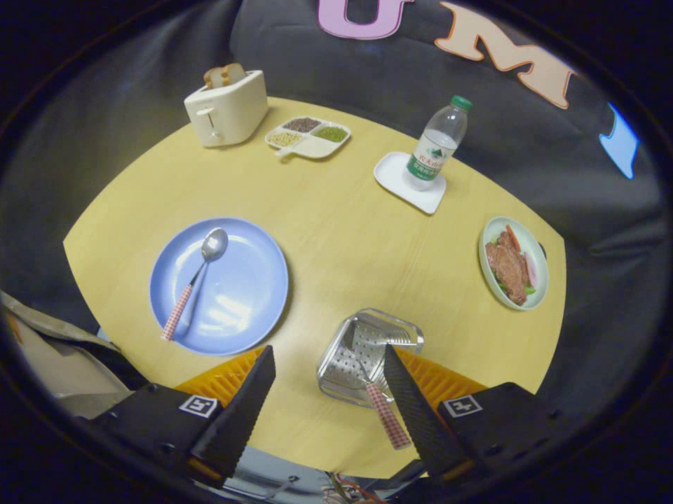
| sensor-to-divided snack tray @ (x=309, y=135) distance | 44 cm |
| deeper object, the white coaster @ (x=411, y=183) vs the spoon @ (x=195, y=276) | the white coaster |
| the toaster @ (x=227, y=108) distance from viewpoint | 32 cm |
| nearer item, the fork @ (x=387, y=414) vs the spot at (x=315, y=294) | the fork @ (x=387, y=414) |
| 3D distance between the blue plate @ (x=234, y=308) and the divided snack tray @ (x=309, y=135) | 42 cm |
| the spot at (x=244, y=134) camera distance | 41 cm |
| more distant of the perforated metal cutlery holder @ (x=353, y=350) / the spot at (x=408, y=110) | the spot at (x=408, y=110) |
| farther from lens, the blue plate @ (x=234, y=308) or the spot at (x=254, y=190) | the spot at (x=254, y=190) |
